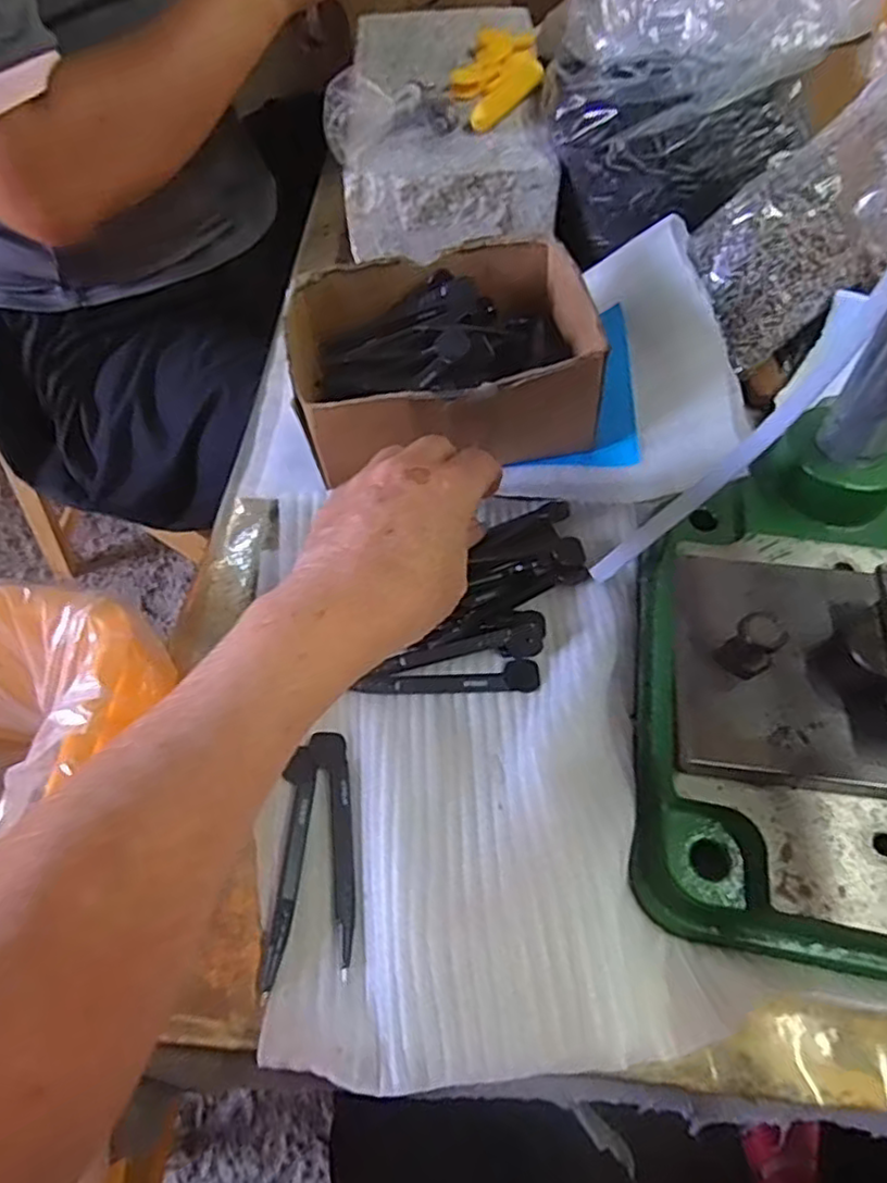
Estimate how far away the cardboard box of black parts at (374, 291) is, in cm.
40.6
